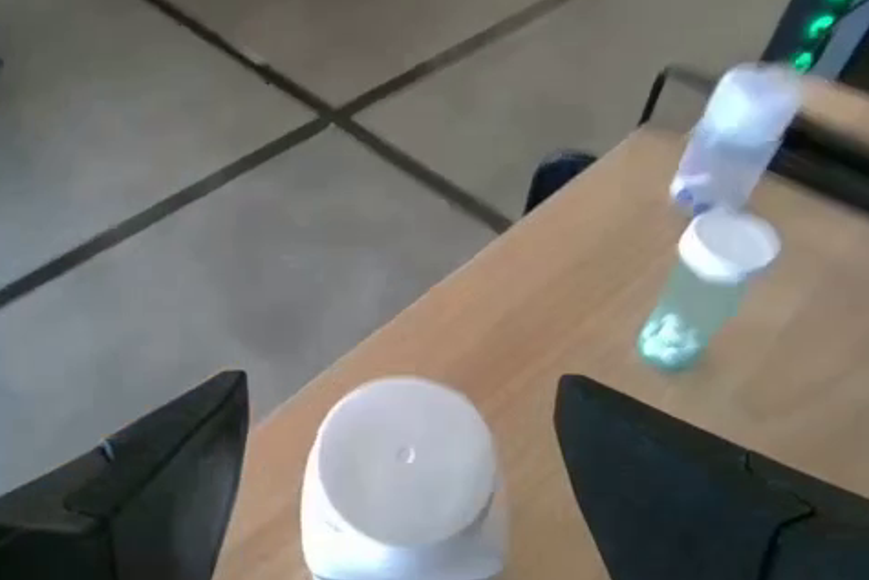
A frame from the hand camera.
Input: how far ahead along the gripper direction is the white bottle at (752,105)
A rough figure will do. Tell me briefly.
Output: 15 centimetres ahead.
Input: Move the end effector until it points at the white bottle at (752,105) — how far in each direction, sideways and vertical? A rough figure will do. Answer in a sentence.
Output: I'd say 15 centimetres right and 5 centimetres up.
